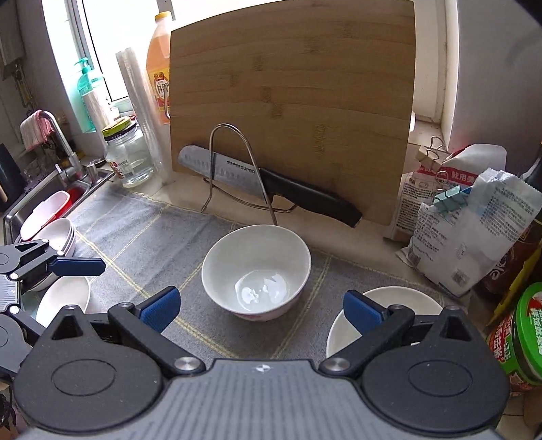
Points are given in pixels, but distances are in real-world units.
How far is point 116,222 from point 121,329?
43.1 centimetres

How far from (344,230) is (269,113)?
177 millimetres

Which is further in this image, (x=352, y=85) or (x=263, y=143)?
(x=263, y=143)

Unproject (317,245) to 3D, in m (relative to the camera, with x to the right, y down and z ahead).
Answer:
(0.058, 0.031, 0.316)

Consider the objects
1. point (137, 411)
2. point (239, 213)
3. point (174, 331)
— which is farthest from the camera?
point (239, 213)

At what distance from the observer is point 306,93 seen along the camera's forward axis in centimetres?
25.2

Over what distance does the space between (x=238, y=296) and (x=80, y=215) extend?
1.539 ft

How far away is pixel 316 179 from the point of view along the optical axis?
0.284 meters

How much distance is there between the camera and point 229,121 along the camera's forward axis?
31.6 centimetres

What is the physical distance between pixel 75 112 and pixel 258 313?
990 millimetres

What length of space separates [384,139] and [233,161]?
7.39 inches

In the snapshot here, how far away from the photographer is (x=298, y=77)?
0.816ft

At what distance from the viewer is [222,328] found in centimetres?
24.9

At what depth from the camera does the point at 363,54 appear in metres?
0.203

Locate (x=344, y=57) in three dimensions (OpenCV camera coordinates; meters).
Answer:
(0.076, -0.168, 0.214)

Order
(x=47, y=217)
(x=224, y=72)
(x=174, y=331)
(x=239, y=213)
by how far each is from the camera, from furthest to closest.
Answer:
(x=47, y=217) > (x=239, y=213) > (x=224, y=72) > (x=174, y=331)

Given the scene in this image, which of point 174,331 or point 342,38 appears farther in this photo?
point 174,331

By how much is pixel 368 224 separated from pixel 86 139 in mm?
1010

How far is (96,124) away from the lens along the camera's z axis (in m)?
0.492

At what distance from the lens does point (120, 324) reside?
0.226 feet

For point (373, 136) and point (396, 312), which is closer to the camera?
point (396, 312)

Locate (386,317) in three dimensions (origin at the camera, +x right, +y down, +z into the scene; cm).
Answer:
(4.5, 3.7, 8.5)

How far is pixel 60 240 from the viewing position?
38.4cm
